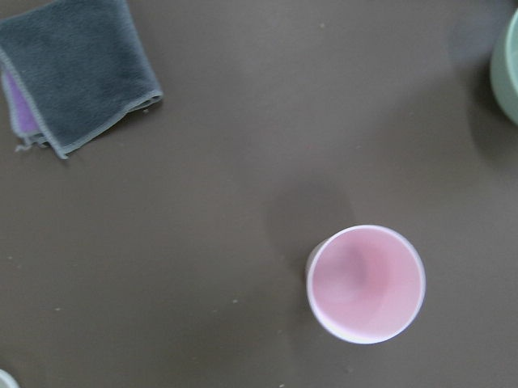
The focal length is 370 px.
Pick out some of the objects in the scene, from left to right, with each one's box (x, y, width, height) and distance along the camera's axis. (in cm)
1. gray cloth: [0, 0, 163, 158], 33.1 cm
2. pink cup: [307, 226, 119, 118], 32.0 cm

